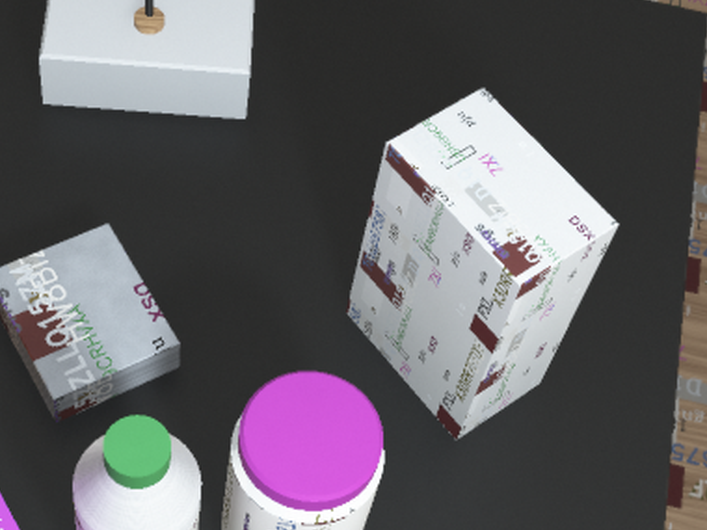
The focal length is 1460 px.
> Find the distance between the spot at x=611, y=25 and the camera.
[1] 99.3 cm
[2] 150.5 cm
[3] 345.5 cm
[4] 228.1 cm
1
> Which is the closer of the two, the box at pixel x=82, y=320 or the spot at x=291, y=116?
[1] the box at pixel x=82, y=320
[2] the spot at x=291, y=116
1
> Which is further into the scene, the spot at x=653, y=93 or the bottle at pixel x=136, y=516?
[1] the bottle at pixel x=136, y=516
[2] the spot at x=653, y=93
2
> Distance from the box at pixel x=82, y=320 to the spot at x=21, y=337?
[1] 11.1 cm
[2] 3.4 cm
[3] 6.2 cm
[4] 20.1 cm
2
